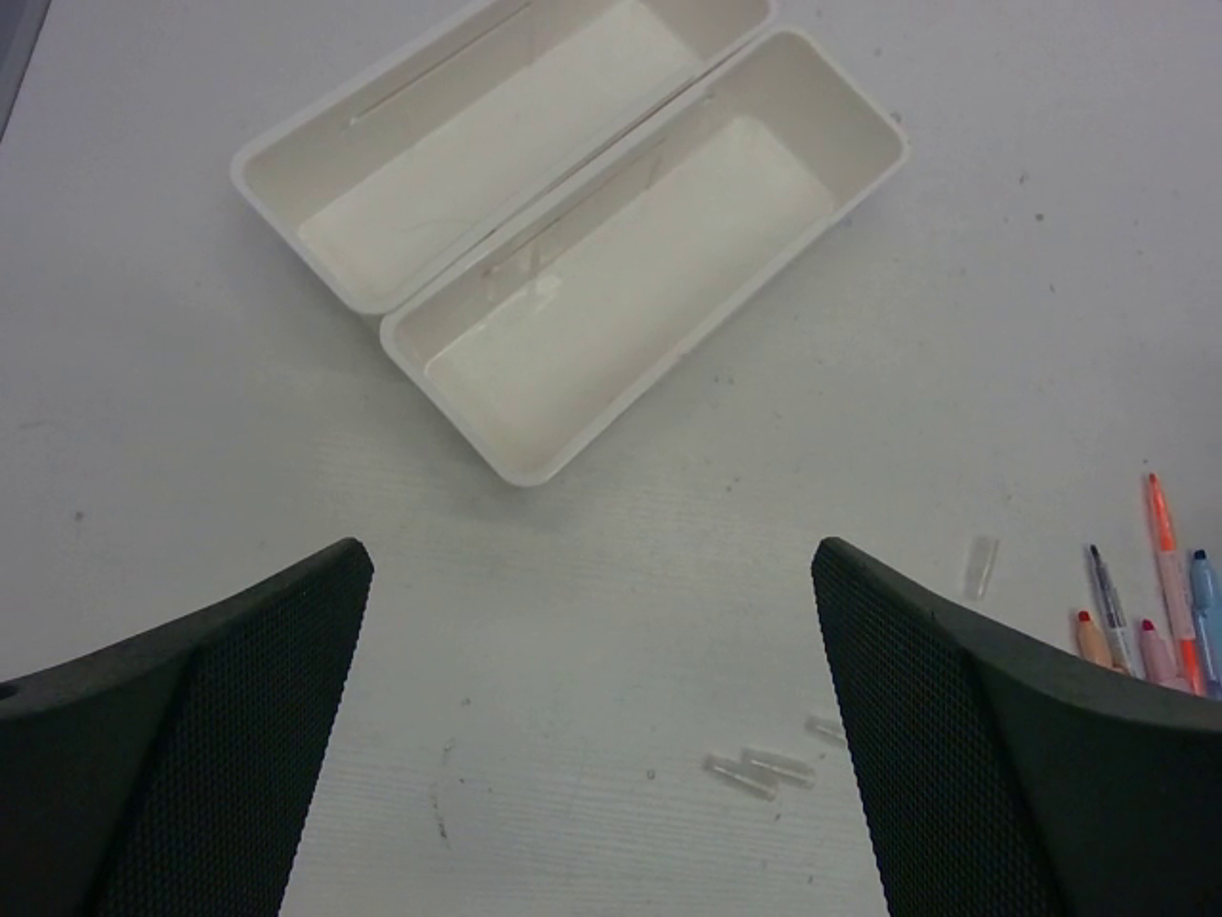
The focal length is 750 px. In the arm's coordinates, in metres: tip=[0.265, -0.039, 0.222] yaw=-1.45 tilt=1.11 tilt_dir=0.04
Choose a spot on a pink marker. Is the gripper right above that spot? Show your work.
Pink marker: pixel (1152, 654)
Going straight down, the gripper lands at: (528, 631)
Gap right in the image ≈ 0.335 m
Gap up in the image ≈ -0.011 m
Image right, in the arm's axes = (cos(yaw), sin(yaw)) = (cos(-1.45), sin(-1.45)) = (0.121, -0.993)
Image up, in the arm's axes = (-sin(yaw), cos(yaw)) = (0.993, 0.121)
Move = gap right · image right + gap up · image up = 0.335 · (0.121, -0.993) + (-0.011) · (0.993, 0.121) = (0.030, -0.334) m
Target = tip + move = (0.265, -0.039) + (0.030, -0.334) = (0.295, -0.373) m
Distance to move = √(0.030² + (-0.334)²) = 0.335 m
Lined up (within 0.02 m)? 0.335 ≥ 0.02, so no
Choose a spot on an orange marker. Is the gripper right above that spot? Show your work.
Orange marker: pixel (1169, 558)
Going straight down, the gripper lands at: (528, 631)
Gap right in the image ≈ 0.356 m
Gap up in the image ≈ 0.040 m
Image right, in the arm's axes = (cos(yaw), sin(yaw)) = (cos(-1.45), sin(-1.45)) = (0.121, -0.993)
Image up, in the arm's axes = (-sin(yaw), cos(yaw)) = (0.993, 0.121)
Move = gap right · image right + gap up · image up = 0.356 · (0.121, -0.993) + 0.040 · (0.993, 0.121) = (0.083, -0.349) m
Target = tip + move = (0.265, -0.039) + (0.083, -0.349) = (0.348, -0.388) m
Distance to move = √(0.083² + (-0.349)²) = 0.359 m
Lined up (within 0.02 m)? 0.359 ≥ 0.02, so no
